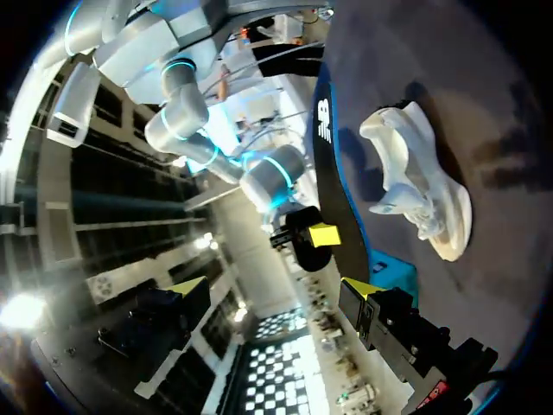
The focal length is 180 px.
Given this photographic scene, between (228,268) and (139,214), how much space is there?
408.7 centimetres

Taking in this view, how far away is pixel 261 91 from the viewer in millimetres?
2878

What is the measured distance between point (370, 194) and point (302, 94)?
8.551ft

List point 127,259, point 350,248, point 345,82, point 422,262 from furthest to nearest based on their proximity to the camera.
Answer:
1. point 127,259
2. point 345,82
3. point 422,262
4. point 350,248

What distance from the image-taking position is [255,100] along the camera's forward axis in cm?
317.9

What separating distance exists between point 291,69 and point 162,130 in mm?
1262

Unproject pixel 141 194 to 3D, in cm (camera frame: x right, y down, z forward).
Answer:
(-380.2, -48.2, 418.4)

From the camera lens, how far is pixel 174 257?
16.014ft

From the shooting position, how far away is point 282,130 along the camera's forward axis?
3.911m

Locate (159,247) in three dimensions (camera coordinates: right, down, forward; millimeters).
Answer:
(-3295, 1021, 4408)

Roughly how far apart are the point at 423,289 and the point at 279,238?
0.428 metres

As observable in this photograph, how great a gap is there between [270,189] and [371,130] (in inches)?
10.40

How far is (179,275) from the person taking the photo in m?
4.773

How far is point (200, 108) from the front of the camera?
0.395m

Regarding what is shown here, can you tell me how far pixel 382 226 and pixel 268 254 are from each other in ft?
21.431

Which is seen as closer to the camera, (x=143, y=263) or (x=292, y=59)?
(x=292, y=59)

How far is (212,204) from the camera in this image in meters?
6.612

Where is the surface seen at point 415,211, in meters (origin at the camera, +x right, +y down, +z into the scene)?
(0.207, -0.001, 0.213)

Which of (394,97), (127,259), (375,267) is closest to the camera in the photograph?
(394,97)

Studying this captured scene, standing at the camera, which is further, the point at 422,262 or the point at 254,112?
the point at 254,112

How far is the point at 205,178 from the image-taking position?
640.4 cm

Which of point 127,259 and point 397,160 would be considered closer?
point 397,160

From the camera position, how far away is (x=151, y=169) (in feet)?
15.456
